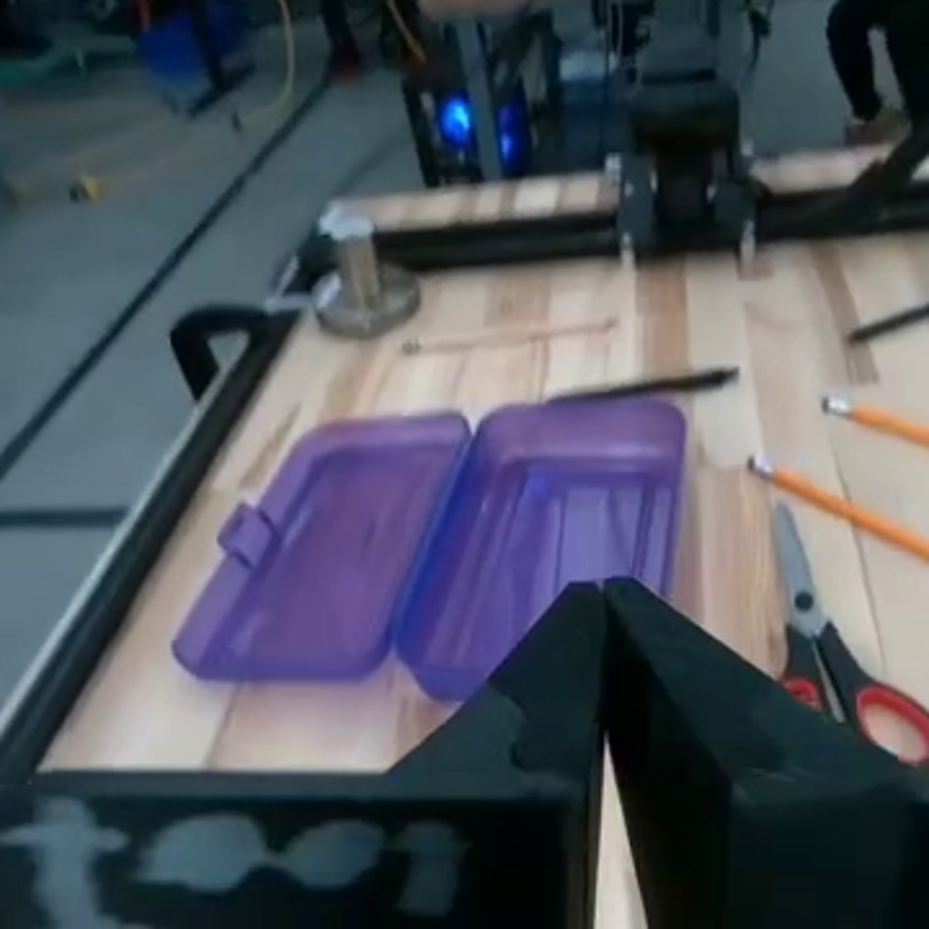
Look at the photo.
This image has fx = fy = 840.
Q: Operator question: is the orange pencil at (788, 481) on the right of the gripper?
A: yes
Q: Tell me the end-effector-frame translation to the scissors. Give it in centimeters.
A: Travel 13.6 cm to the right, 18.3 cm down and 25.9 cm forward.
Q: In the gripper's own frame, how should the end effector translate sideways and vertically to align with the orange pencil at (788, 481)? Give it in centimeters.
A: In the tool frame, pointing the fingers straight at the orange pencil at (788, 481) calls for a shift of 14.8 cm to the right and 12.7 cm down.
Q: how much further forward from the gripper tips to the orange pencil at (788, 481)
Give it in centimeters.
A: Approximately 39.2 cm.
